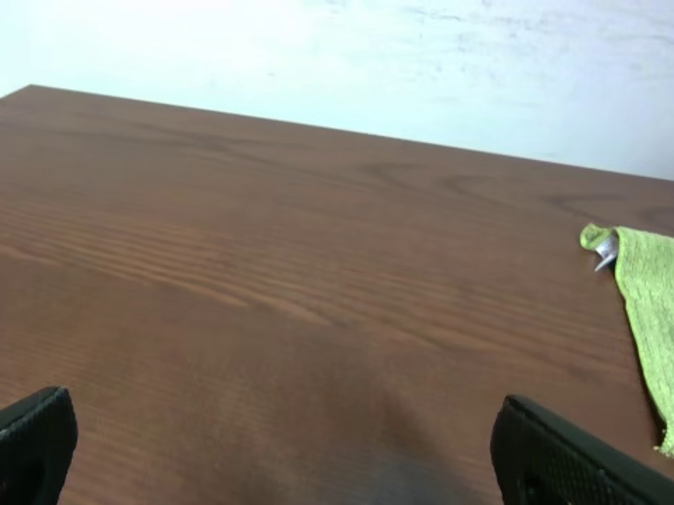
Operator: How much approach distance remains between the fingertips and the green cloth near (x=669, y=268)?
Robot: 26.2 cm
Operator: Which way should the end effector shift to line up with the green cloth, left or right?
Robot: right
